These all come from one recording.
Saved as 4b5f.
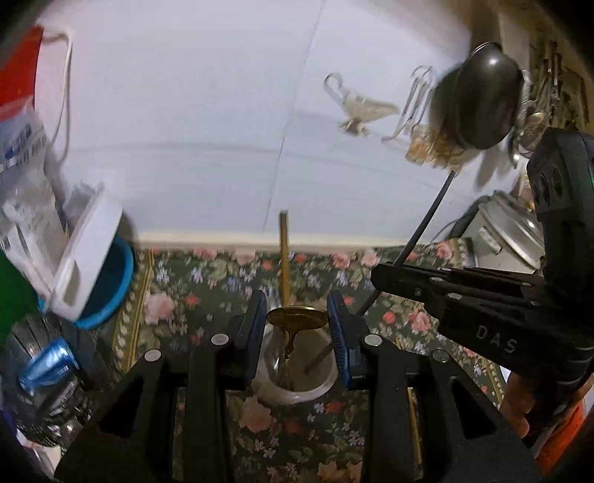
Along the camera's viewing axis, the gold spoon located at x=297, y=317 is 12 centimetres out.
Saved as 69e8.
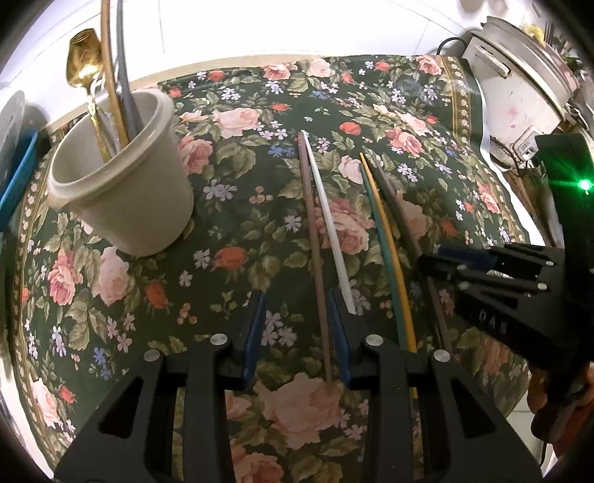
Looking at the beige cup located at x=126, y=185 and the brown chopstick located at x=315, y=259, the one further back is the brown chopstick.
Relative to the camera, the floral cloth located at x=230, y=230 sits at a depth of 17 centimetres.
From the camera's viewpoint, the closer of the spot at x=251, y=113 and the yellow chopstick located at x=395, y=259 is the yellow chopstick located at x=395, y=259.
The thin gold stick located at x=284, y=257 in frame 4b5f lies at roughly 22 centimetres from the camera.
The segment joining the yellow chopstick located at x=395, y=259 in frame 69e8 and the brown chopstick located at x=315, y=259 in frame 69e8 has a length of 7 centimetres.
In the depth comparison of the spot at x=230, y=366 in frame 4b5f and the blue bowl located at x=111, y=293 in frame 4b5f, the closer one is the spot at x=230, y=366 in frame 4b5f.
